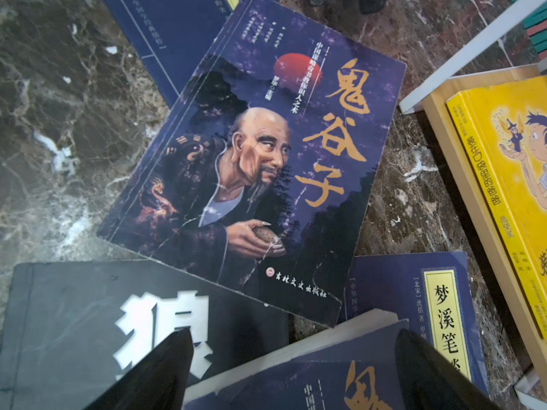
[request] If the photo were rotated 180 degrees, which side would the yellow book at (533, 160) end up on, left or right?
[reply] Left
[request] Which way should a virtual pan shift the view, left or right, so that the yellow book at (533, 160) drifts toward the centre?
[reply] Right
